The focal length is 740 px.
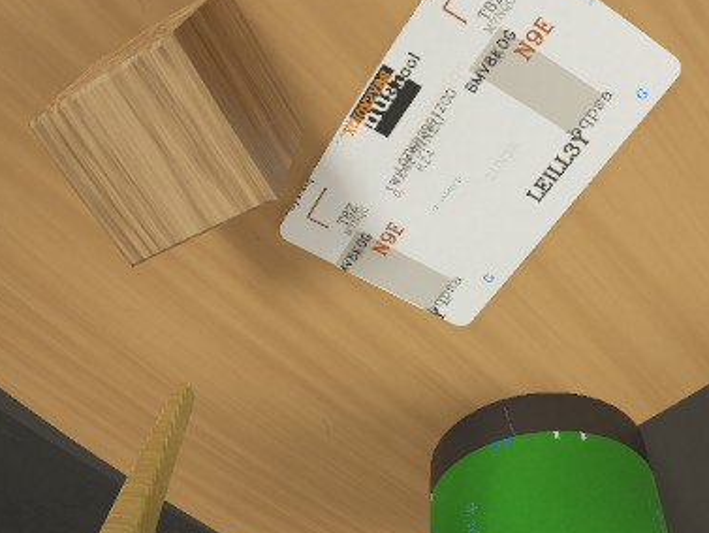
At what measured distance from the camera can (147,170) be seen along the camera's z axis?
12.9 cm

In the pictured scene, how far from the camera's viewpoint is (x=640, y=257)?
0.558 feet

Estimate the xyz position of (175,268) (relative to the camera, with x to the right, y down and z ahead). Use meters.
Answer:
(-0.046, 0.000, 0.186)

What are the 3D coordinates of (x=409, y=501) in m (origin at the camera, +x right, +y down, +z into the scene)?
(0.017, 0.077, 0.233)

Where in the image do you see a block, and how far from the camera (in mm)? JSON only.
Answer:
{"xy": [175, 130], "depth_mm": 124}

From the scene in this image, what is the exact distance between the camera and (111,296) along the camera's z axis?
0.634 feet

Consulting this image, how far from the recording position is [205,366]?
0.672ft

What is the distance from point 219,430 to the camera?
220mm

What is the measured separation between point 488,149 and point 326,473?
0.398 ft

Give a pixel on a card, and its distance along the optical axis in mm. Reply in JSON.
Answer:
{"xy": [478, 129], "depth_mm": 155}

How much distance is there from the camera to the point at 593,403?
19.6 cm

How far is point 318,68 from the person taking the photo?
0.15 m

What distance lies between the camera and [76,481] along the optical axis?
131.6cm
